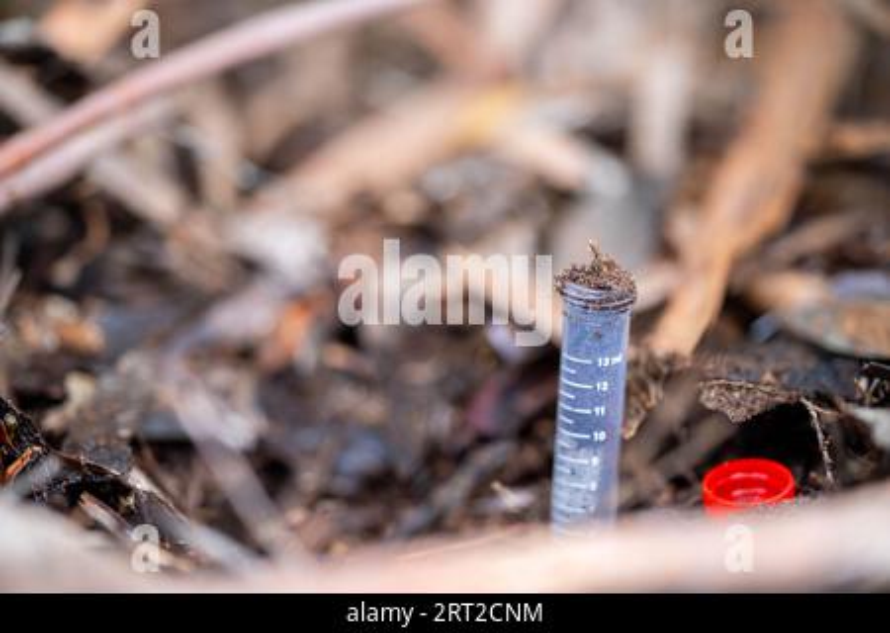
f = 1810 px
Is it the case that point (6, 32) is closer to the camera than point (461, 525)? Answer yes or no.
no
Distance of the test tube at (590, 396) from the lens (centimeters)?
Somewhere near 42.7 cm.
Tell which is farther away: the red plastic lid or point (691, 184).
Point (691, 184), I'd say.
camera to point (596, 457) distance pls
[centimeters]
43.5 cm, roughly.
